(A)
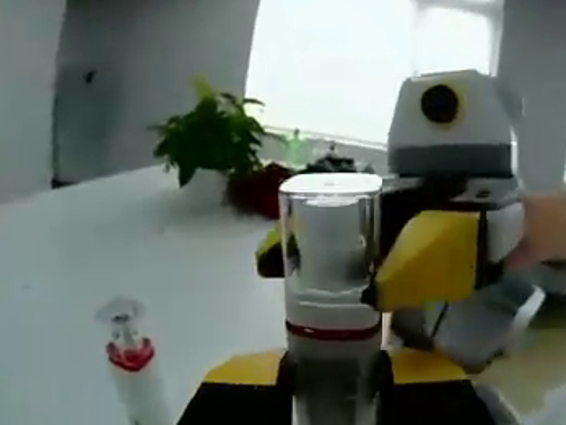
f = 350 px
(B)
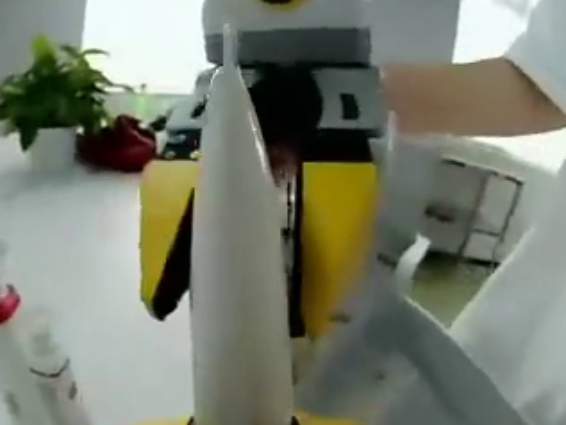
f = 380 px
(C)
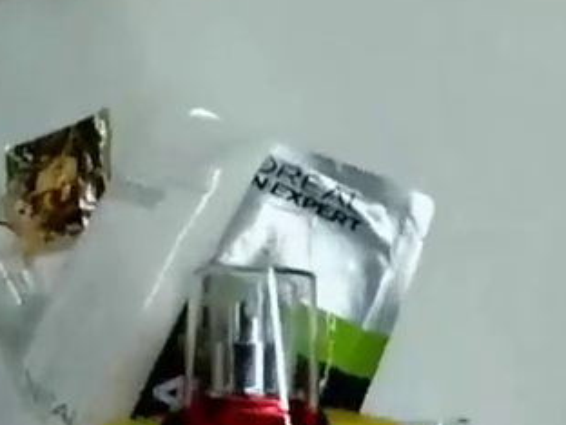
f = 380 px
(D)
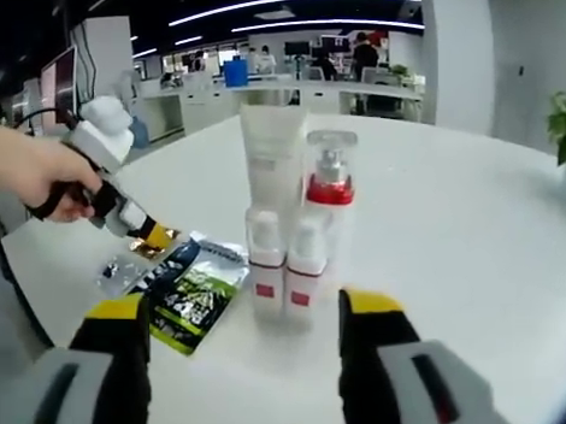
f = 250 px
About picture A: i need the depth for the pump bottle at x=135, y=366 Approximately 0.25 m.
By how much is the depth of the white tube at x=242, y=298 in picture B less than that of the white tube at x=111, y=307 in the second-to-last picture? 0.03 m.
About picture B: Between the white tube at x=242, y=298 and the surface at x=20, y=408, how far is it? Approximately 0.29 m.
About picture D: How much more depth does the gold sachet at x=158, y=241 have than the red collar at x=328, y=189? Approximately 0.09 m.
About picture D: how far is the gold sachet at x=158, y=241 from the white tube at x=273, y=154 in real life Approximately 0.18 m.
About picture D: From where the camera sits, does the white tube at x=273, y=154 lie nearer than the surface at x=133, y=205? Yes.
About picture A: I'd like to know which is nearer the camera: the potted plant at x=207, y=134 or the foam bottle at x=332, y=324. The foam bottle.
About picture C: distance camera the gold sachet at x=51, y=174 Approximately 0.15 m.
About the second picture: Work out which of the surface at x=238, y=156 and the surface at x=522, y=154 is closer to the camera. The surface at x=238, y=156.
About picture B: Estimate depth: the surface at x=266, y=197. Approximately 0.08 m.
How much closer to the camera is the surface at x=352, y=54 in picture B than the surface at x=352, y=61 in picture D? 3.45 m.
